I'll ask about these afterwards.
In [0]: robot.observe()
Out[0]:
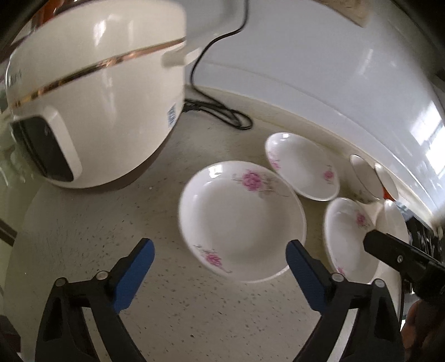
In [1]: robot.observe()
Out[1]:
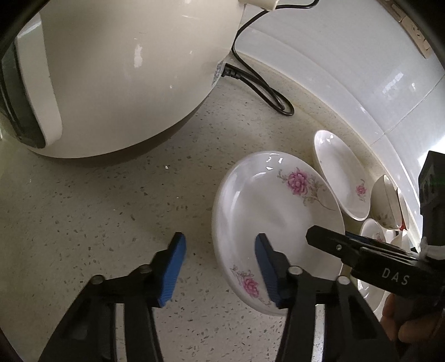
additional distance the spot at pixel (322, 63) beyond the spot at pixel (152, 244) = 3.0 inches.
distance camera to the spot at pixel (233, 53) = 9.5 inches.
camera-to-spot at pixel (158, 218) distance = 5.4 inches.
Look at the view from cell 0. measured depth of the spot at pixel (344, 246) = 8.8 inches.
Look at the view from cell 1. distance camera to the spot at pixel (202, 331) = 4.2 inches.
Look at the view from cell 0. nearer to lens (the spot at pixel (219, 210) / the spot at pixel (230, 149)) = The spot at pixel (219, 210).
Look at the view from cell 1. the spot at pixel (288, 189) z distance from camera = 6.9 inches.
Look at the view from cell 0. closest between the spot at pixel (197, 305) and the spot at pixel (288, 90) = The spot at pixel (197, 305).
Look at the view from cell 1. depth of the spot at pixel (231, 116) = 8.6 inches.
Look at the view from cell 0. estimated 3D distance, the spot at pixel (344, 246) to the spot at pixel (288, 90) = 12.8 inches.
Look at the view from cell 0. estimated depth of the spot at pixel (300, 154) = 12.3 inches.
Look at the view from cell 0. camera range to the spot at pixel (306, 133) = 14.4 inches.
